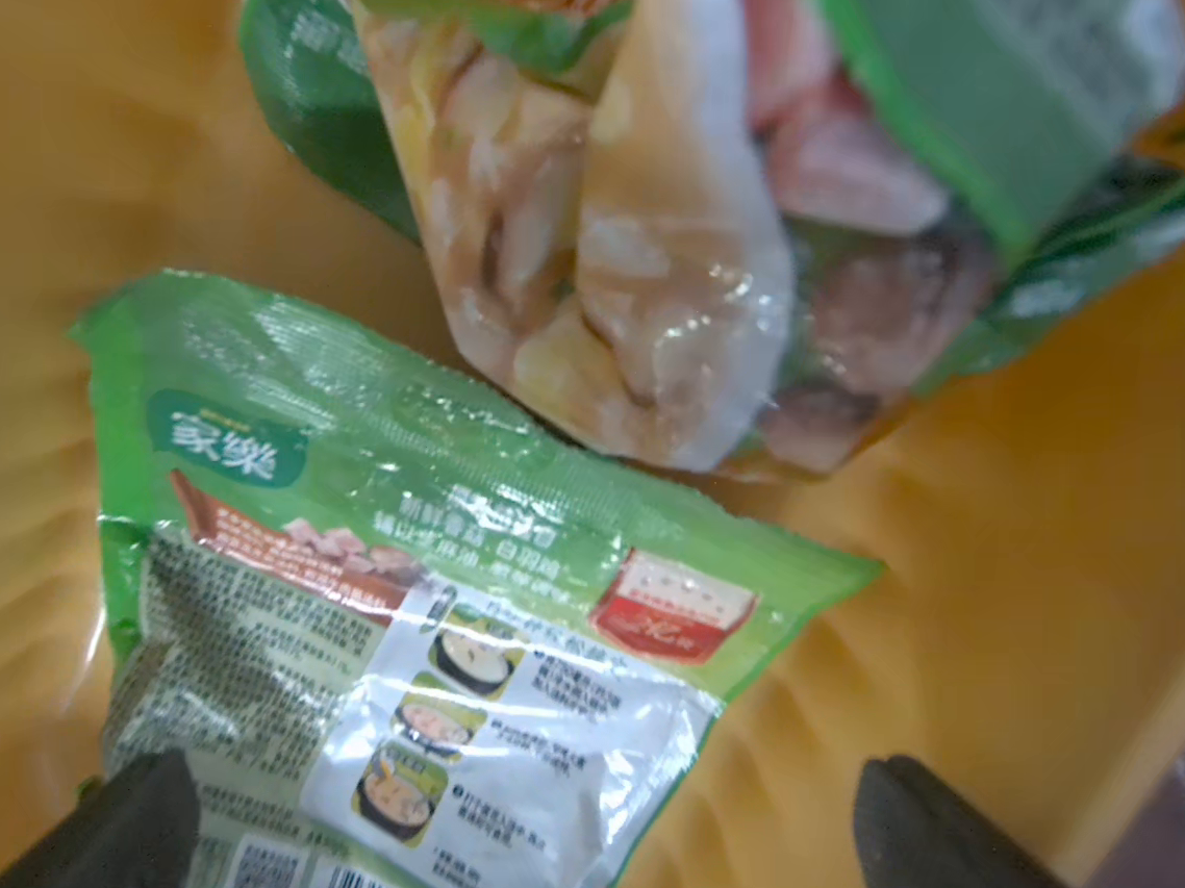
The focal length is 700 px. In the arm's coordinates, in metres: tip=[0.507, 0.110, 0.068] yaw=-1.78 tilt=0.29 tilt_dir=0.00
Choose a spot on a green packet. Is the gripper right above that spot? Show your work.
Green packet: at (442, 631)
Going straight down, the gripper lands at: (535, 650)
Gap right in the image ≈ -0.017 m
Gap up in the image ≈ 0.003 m
Image right, in the arm's axes = (cos(yaw), sin(yaw)) = (cos(-1.78), sin(-1.78)) = (-0.208, -0.978)
Image up, in the arm's axes = (-sin(yaw), cos(yaw)) = (0.978, -0.208)
Move = gap right * image right + gap up * image up = -0.017 * (-0.208, -0.978) + 0.003 * (0.978, -0.208) = (0.006, 0.016) m
New position = tip + move = (0.507, 0.110) + (0.006, 0.016) = (0.513, 0.126) m
Length of the move = sqrt(0.006^2 + 0.016^2) = 0.017 m
Lined up (within 0.02 m)? 0.017 < 0.02, so yes
